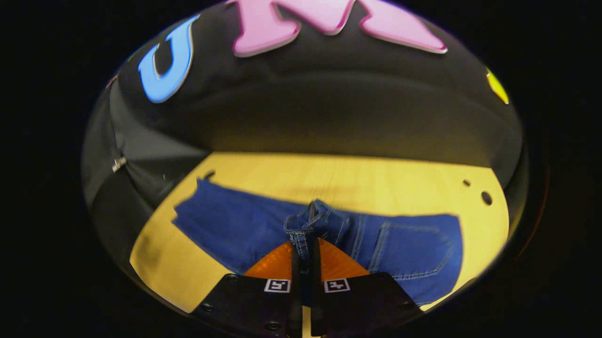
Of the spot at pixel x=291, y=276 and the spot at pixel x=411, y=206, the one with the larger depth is the spot at pixel x=411, y=206.
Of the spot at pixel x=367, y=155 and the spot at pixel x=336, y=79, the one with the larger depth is the spot at pixel x=367, y=155.
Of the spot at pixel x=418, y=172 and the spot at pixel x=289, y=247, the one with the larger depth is the spot at pixel x=418, y=172.
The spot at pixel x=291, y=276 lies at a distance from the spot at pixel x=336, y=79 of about 30 centimetres.
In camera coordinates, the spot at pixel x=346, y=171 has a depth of 36 centimetres.
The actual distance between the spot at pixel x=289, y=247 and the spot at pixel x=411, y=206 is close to 26 centimetres.
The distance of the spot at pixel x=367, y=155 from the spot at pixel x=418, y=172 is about 15 centimetres.
